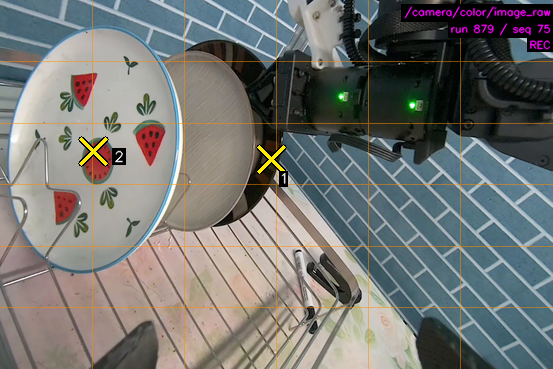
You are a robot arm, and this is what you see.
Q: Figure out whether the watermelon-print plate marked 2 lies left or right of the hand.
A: left
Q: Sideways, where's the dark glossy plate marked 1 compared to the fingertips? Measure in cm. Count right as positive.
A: -1.4
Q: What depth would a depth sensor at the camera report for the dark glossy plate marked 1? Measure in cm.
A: 30.9
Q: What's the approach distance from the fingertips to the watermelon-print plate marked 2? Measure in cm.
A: 17.8
